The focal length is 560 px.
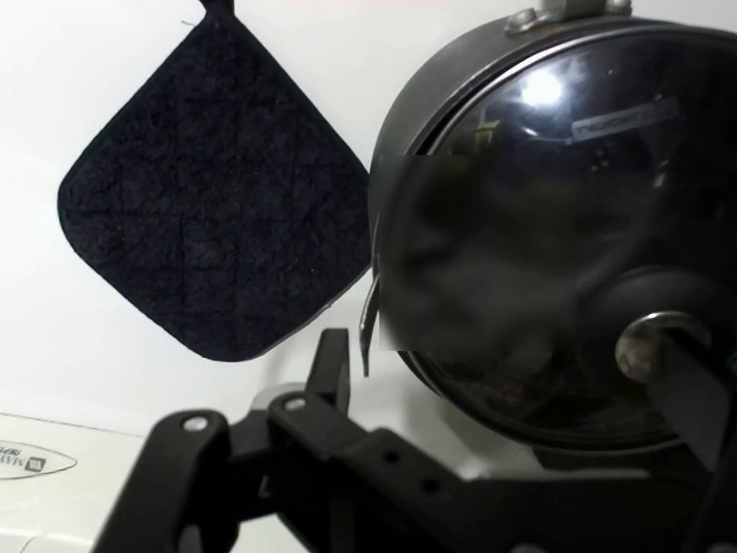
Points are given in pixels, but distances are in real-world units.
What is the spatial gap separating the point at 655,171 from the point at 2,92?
31.8 centimetres

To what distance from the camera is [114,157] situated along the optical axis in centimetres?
31.3

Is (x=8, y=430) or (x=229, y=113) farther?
(x=8, y=430)

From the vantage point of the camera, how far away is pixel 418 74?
0.29 metres

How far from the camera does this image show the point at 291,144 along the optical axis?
31.3cm

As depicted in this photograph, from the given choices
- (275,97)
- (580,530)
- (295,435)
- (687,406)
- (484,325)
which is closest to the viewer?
(580,530)

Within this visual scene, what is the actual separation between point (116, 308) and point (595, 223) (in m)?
0.30

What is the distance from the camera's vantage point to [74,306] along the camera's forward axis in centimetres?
36.7

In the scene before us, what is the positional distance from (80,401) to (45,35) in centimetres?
23.8

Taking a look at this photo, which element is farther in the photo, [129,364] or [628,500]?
[129,364]

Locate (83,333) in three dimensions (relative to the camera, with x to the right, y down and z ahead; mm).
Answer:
(-185, 37, 376)

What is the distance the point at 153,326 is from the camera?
37.5 centimetres

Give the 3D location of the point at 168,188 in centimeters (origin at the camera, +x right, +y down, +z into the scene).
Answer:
(-11.1, -4.9, 32.1)

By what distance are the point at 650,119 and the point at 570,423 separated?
137mm

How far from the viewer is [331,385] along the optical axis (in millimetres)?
126

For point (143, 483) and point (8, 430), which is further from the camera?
point (8, 430)

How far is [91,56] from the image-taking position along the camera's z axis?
0.973 ft

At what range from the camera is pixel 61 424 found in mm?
410

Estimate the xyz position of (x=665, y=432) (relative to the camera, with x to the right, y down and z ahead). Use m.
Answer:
(0.137, 0.072, 0.254)

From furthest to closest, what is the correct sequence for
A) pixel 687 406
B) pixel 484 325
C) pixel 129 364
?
pixel 129 364 > pixel 484 325 > pixel 687 406

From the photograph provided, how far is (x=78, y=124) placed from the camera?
31.3 cm

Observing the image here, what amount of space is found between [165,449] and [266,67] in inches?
9.48

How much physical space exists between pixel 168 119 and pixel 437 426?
282 mm
